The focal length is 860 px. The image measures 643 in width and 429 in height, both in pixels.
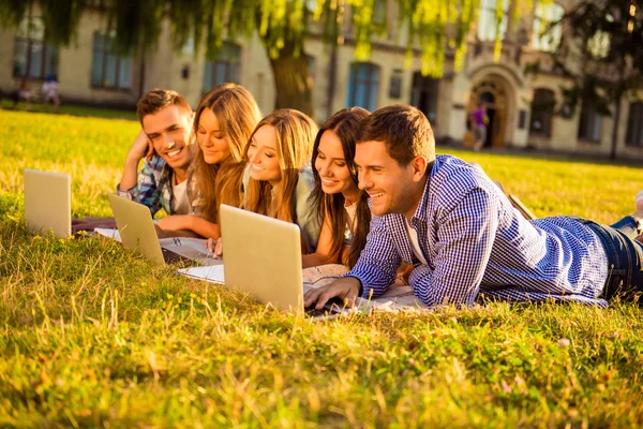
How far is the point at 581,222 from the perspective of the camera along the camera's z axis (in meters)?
4.71

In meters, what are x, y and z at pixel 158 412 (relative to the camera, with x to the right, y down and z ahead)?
(-0.44, 0.53, 2.33)

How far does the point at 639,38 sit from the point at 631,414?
20.6 meters

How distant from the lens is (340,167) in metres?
4.57

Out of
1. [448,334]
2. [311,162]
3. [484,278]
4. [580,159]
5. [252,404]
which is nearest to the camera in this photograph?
[252,404]

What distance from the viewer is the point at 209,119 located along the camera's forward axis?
5.46 m

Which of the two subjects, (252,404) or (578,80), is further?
(578,80)

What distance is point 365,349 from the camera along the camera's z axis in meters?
3.03

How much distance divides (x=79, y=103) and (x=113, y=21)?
1452 centimetres

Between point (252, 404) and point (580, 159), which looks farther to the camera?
point (580, 159)

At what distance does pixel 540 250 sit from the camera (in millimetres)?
4137

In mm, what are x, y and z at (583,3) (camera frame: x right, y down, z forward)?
(6376, -5124, 21016)

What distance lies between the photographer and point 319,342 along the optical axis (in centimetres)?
306

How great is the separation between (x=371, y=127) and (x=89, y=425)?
1955 mm

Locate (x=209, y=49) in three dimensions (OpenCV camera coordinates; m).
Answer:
(-2.01, -2.95, 15.48)

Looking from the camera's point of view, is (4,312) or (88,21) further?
(88,21)

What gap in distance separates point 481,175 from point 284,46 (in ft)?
45.9

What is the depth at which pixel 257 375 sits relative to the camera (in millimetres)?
2703

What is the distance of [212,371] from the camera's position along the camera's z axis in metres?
2.72

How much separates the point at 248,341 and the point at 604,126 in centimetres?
3635

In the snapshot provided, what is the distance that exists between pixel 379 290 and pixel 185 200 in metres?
2.32

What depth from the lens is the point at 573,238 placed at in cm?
450

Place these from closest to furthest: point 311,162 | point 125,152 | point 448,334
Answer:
1. point 448,334
2. point 311,162
3. point 125,152
